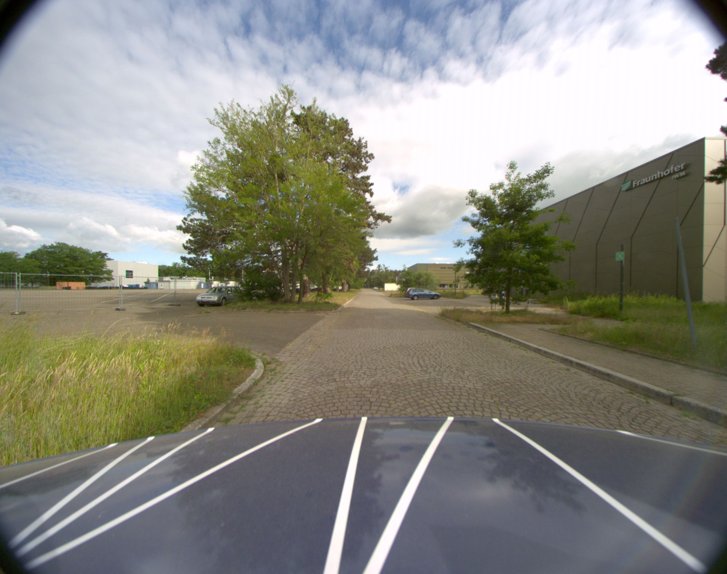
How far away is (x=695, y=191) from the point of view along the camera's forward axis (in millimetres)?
14934

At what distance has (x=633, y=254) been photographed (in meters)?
18.3

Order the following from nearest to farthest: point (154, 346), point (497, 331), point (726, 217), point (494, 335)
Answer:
point (154, 346) → point (494, 335) → point (497, 331) → point (726, 217)

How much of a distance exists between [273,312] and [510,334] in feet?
40.2

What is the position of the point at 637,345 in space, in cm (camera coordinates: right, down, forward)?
(645, 131, 605)

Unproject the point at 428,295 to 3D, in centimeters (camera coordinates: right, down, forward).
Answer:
(826, 77, 3307)

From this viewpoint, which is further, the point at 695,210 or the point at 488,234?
the point at 695,210

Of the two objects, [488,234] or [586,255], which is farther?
[586,255]

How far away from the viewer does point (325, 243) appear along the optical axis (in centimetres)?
1568

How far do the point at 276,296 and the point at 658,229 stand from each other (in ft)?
86.2

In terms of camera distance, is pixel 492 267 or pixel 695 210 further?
pixel 695 210

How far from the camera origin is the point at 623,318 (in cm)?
1159

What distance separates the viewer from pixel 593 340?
6.94m

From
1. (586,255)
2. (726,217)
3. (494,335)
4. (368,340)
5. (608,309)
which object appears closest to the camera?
(368,340)

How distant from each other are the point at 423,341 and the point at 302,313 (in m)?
9.19

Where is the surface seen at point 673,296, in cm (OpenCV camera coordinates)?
(1678, 38, 1388)

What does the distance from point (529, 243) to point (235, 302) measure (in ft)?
57.7

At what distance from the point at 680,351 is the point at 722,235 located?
17.0 m

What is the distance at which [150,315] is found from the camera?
1365cm

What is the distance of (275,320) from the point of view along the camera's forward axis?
1230cm

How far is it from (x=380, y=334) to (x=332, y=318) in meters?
5.50

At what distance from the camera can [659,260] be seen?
54.9 ft

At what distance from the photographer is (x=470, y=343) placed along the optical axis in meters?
7.66
